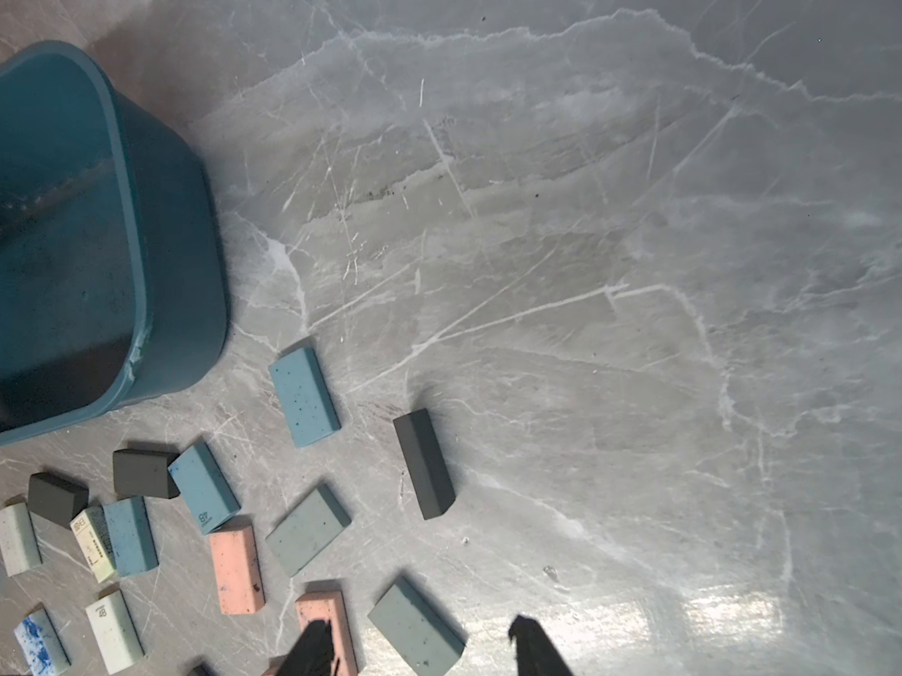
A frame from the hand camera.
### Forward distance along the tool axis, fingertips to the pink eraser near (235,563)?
Around 0.122 meters

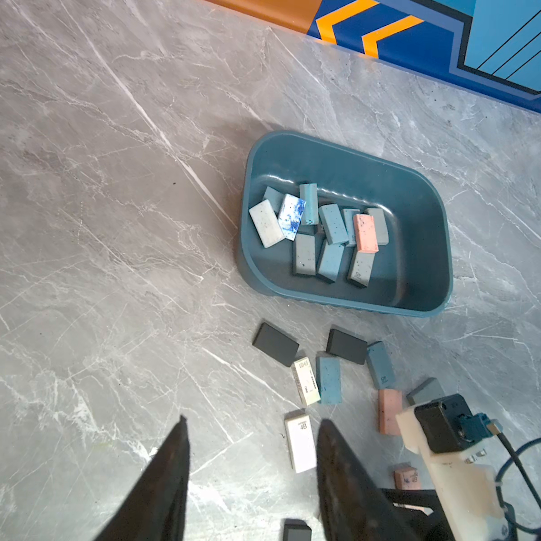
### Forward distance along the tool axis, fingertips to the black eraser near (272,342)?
Around 0.183 meters

